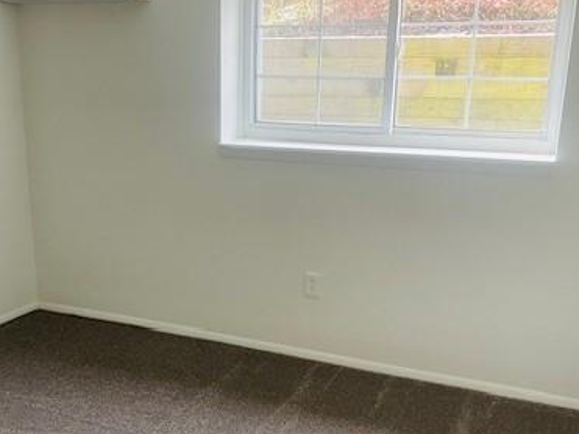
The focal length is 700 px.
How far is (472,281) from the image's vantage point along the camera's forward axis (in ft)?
9.98

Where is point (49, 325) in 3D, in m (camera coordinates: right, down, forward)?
(-1.30, 0.58, 3.68)

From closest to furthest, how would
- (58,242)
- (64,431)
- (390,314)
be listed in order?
(64,431) < (390,314) < (58,242)

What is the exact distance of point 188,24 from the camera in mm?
3287

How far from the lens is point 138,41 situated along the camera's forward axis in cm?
339

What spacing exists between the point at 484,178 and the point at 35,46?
2.31m

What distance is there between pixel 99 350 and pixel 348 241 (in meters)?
1.33

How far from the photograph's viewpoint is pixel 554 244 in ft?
9.47

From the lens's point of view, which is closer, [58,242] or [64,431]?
[64,431]

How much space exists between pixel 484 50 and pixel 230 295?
1.60 metres

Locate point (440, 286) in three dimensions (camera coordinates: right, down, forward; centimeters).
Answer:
(65, 30, 310)

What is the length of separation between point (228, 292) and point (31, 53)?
1.61 m

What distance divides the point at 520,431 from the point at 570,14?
161 centimetres

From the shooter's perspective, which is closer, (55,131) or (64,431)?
(64,431)

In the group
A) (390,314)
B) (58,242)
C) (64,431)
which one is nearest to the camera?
(64,431)

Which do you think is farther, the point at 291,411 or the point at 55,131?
the point at 55,131

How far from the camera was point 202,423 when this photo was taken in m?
2.71

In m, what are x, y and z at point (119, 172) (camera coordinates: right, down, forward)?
(-0.88, -0.23, 3.58)

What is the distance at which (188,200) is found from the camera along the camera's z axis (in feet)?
11.4

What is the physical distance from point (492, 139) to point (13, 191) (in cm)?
242

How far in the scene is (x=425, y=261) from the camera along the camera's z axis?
310cm

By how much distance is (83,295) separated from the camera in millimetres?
3832

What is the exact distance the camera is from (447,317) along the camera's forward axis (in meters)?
3.11
